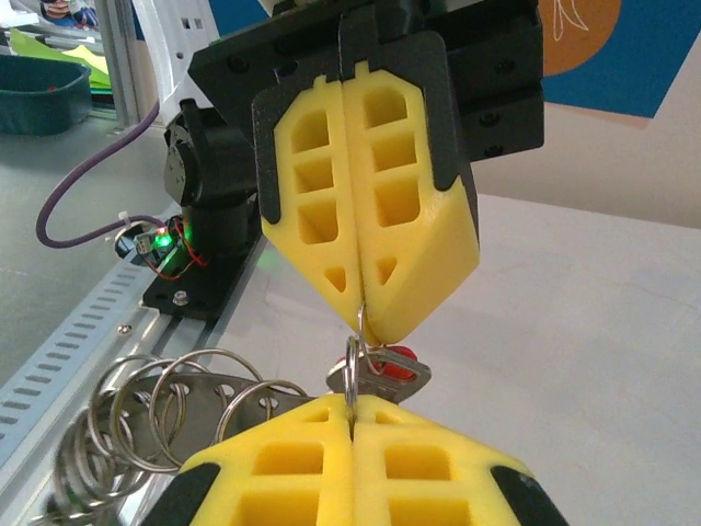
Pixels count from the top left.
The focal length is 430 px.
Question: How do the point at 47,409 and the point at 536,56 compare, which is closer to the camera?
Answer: point at 536,56

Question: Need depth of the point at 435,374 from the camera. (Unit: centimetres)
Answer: 35.4

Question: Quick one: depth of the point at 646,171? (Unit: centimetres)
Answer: 66.5

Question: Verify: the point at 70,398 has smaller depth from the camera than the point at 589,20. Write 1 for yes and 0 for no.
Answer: 1

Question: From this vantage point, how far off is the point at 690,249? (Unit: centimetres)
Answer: 58.0

